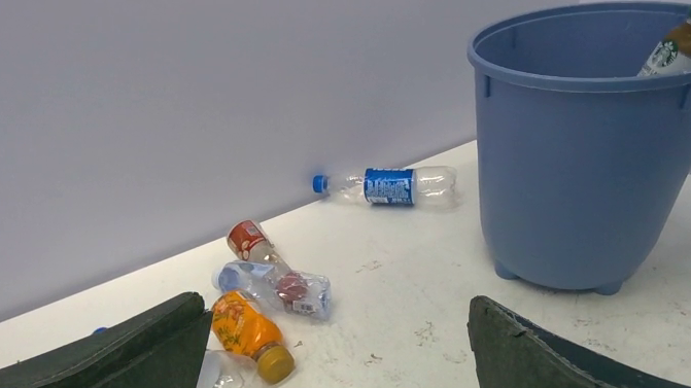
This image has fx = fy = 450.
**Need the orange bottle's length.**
4.8 inches

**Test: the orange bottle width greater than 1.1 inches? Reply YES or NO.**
YES

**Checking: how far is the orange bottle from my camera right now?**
19.9 inches

